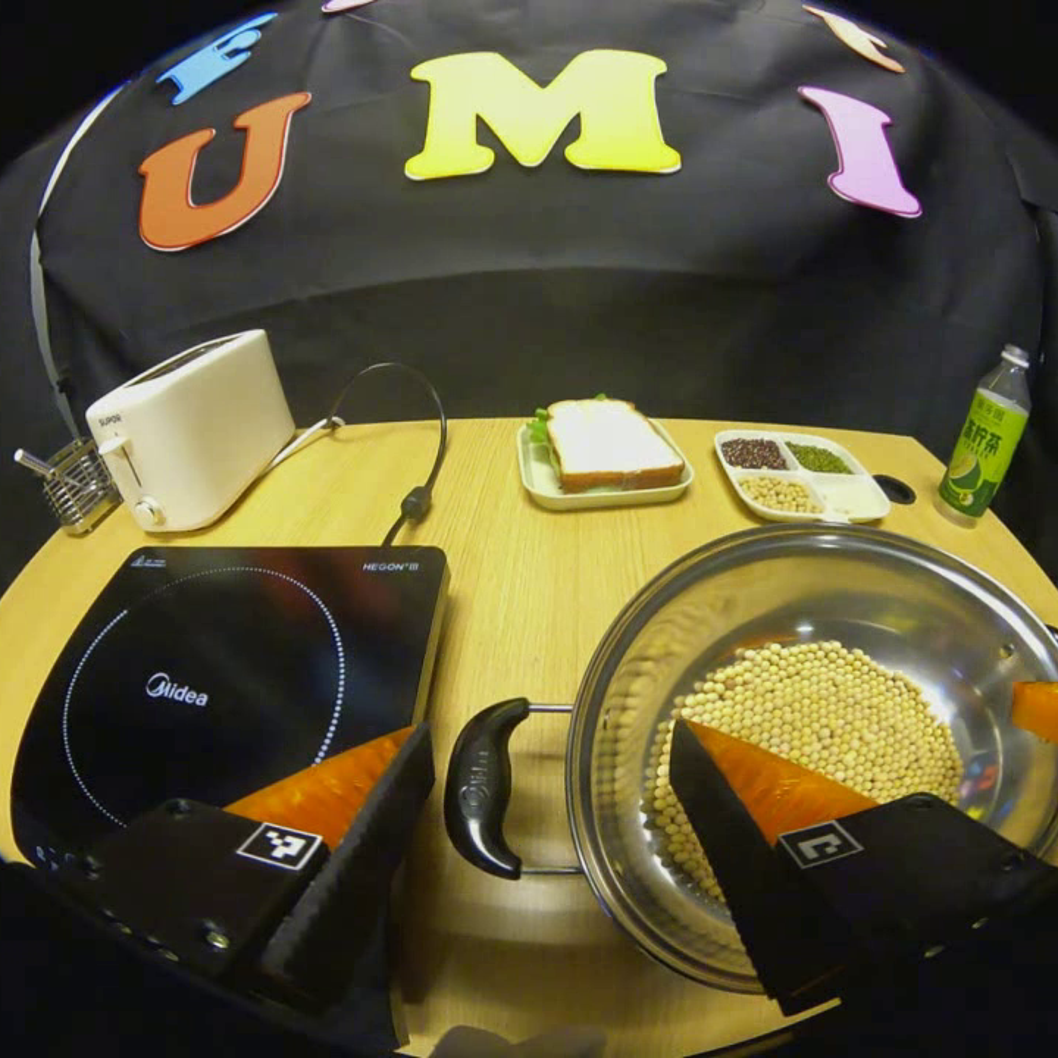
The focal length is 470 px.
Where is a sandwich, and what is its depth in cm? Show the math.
Position in the image: (607, 445)
Edges: (548, 446), (664, 439)
Span in pixels = sqrt((664 - 548)^2 + (446 - 439)^2) = 116 px
Real span ≈ 10.0 cm
Distance from the camera = focal length * real span / span in pixels = 470 * 10.0 / 116 = 40.5 cm
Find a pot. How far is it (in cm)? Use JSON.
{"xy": [783, 582], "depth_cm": 23.0}
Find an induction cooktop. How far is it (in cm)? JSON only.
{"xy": [249, 656], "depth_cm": 19.5}
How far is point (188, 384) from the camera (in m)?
0.290
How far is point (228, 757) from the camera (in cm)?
14.5
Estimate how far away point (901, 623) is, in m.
0.217
